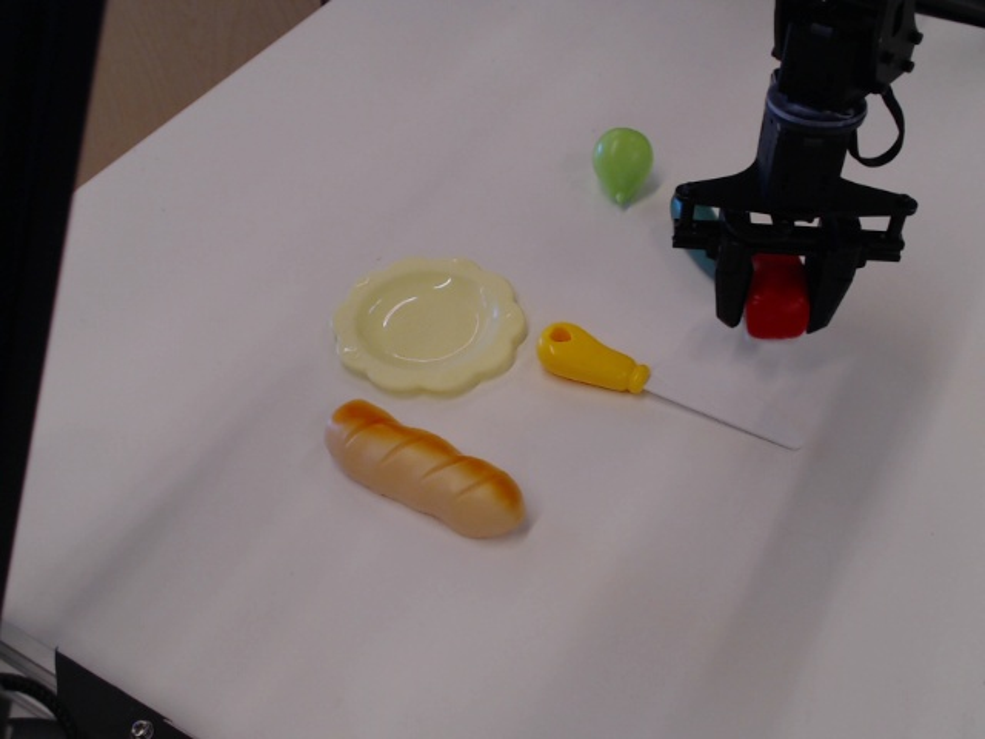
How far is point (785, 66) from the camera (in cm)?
36.9
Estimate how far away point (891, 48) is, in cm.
35.2
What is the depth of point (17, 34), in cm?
12.1
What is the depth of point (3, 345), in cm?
14.2
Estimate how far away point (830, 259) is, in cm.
41.5
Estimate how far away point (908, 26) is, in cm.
35.5
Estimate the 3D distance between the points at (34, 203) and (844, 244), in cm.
35.5
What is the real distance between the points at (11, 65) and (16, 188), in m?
0.02
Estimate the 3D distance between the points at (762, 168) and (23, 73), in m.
0.35
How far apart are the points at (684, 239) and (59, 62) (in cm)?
33.6
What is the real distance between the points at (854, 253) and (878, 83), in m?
0.08
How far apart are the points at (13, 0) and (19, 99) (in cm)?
1.3
